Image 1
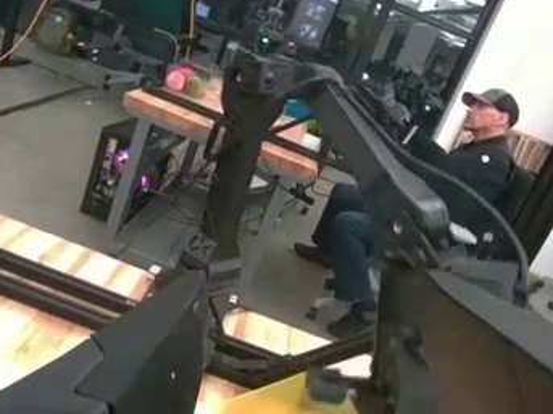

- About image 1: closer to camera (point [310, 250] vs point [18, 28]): Point [310, 250].
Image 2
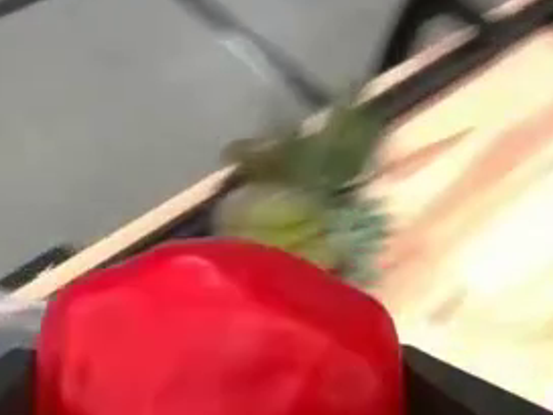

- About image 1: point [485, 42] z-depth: 4.5 m.
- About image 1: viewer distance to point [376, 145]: 0.5 m.
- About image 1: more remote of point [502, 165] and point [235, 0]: Point [235, 0].
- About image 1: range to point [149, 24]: 4.4 m.
